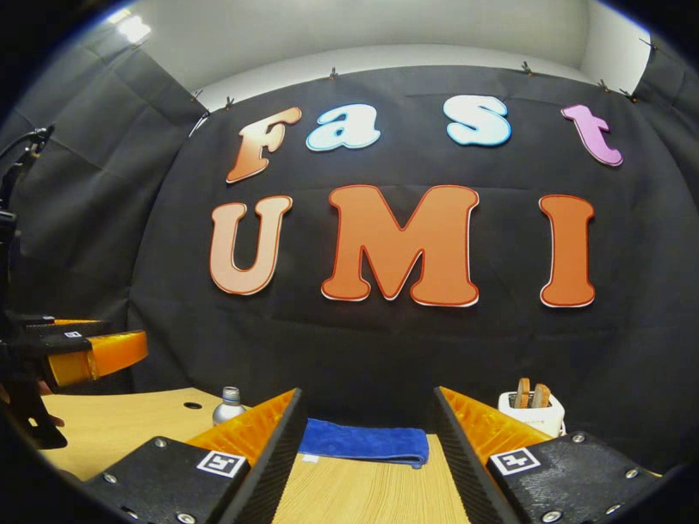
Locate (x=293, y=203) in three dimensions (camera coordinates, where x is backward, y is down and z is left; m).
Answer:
(-0.710, -0.178, 0.149)

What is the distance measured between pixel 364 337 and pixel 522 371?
1.212ft

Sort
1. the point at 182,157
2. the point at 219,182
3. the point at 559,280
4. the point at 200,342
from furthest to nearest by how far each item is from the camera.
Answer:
the point at 182,157 → the point at 219,182 → the point at 200,342 → the point at 559,280

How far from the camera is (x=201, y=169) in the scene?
884mm

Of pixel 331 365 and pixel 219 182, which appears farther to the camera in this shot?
pixel 219 182

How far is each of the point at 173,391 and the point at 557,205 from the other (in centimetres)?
123.7

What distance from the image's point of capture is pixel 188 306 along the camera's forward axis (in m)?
0.743

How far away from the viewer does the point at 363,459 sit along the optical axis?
0.416m

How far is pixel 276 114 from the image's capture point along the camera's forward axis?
87.2 cm

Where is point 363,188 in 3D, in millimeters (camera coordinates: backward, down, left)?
(-654, -205, -33)

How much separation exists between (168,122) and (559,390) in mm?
1716

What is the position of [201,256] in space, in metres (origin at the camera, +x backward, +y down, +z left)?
(-0.767, -0.023, 0.460)

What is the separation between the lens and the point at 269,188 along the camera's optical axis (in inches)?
29.88

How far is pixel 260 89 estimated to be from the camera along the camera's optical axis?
1019 millimetres

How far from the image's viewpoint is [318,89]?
33.64 inches

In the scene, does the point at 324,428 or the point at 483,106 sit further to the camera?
the point at 483,106

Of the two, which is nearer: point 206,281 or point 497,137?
point 497,137

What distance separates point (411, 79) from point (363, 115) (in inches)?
11.11

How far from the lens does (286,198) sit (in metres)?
0.720

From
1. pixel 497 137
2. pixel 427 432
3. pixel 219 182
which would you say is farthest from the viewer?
pixel 219 182

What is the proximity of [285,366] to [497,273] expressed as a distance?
0.556m

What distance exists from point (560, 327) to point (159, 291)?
3.871ft

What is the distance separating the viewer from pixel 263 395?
63.1cm
